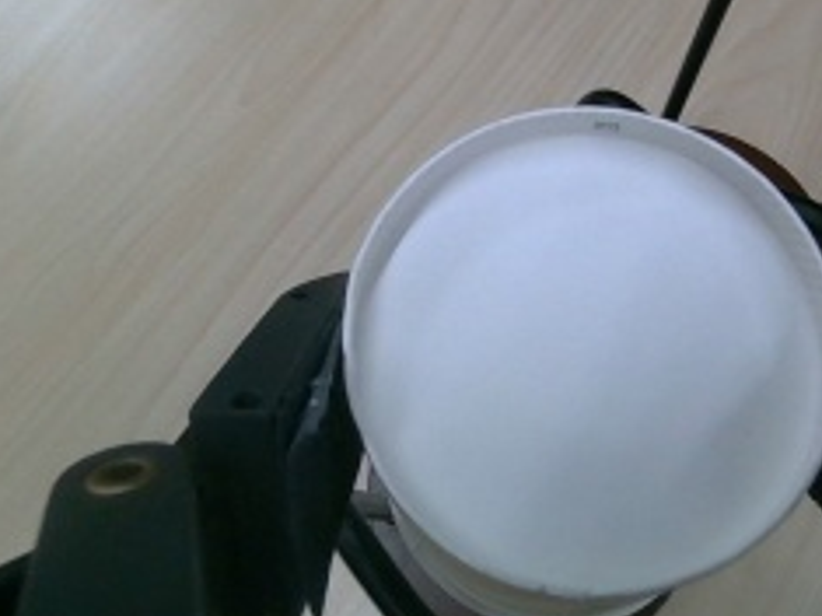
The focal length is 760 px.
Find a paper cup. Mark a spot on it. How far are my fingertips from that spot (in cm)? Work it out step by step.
Where the fingertips would meet: at (565, 327), depth ≈ 11.4 cm
Paper cup: at (596, 334), depth ≈ 8.1 cm
Ahead = object depth - fingertip depth = 8.1 - 11.4 = -3.3 cm
Right of the fingertips ≈ 0.1 cm
Down from the fingertips ≈ -0.1 cm
Straight-line distance = sqrt(ahead^2 + right^2 + down^2) = sqrt((-3.3)^2 + 0.1^2 + (-0.1)^2) = 3.3 cm
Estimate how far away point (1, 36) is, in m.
0.325
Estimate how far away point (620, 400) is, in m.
0.079
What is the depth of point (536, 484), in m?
0.077
